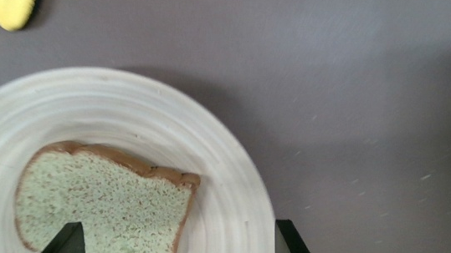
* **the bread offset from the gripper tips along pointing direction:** 10 cm.
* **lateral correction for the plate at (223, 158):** Right.
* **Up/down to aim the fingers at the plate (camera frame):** Up.
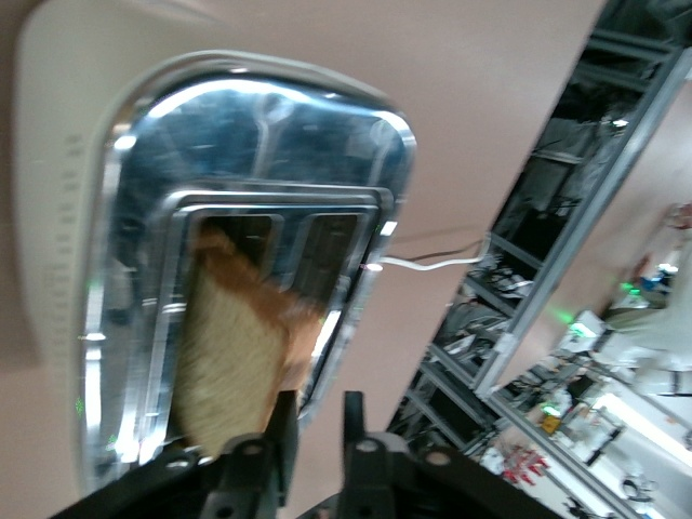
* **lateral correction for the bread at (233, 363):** Left.
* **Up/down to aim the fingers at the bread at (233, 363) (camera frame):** Up.
